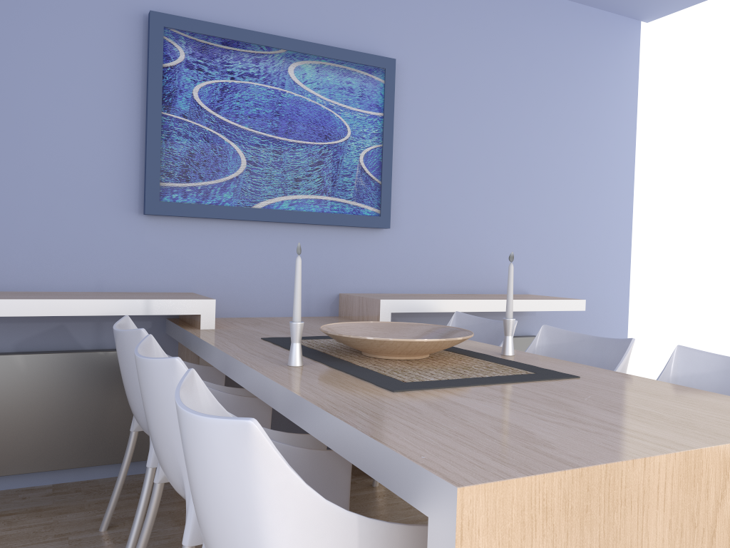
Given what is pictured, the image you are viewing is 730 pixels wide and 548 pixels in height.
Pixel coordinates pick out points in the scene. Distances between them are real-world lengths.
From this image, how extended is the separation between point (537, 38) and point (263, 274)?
2.25 m

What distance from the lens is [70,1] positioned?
272 centimetres

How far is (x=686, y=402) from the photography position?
1.47 meters

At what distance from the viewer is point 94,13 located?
2.77 metres

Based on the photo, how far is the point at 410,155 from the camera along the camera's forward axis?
351cm

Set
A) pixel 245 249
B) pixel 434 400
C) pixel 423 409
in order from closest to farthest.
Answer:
pixel 423 409 < pixel 434 400 < pixel 245 249

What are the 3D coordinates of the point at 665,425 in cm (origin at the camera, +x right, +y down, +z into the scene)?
(59, 30, 124)

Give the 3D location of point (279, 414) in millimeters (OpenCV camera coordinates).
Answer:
(-434, 713, 3218)

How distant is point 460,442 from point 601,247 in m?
3.44

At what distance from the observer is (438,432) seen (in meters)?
1.13

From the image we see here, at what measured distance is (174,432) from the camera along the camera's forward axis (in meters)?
1.46

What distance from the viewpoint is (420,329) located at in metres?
2.23

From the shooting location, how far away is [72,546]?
2.18 m

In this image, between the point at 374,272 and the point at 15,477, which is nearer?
the point at 15,477

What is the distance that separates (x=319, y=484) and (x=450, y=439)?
1.49 ft

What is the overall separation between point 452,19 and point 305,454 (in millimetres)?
2938

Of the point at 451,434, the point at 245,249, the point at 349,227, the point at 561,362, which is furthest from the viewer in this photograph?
the point at 349,227

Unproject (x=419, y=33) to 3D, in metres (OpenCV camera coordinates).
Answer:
(0.30, -1.33, 3.51)

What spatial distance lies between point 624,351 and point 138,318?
206cm

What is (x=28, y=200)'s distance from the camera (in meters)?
2.68

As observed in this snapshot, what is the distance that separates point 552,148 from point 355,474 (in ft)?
7.67

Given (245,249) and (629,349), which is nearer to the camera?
(629,349)

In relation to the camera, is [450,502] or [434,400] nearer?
[450,502]
